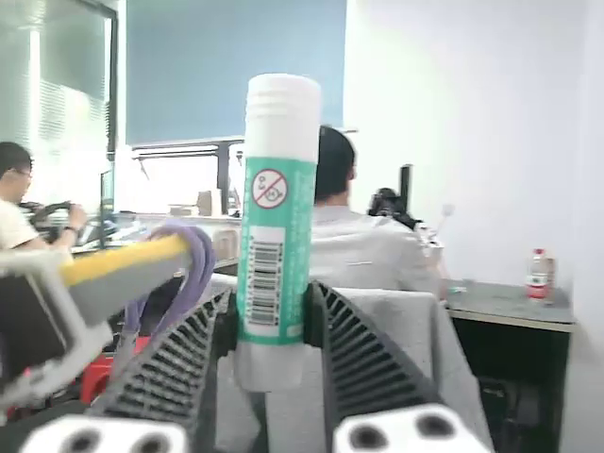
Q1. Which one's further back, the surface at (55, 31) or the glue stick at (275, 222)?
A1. the surface at (55, 31)

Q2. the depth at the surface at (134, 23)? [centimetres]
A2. ~335.3 cm

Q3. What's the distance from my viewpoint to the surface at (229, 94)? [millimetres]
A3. ~2842 mm

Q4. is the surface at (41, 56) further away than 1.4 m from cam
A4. yes

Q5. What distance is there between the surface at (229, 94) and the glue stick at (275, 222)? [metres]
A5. ~2.878 m

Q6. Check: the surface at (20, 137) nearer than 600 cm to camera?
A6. yes

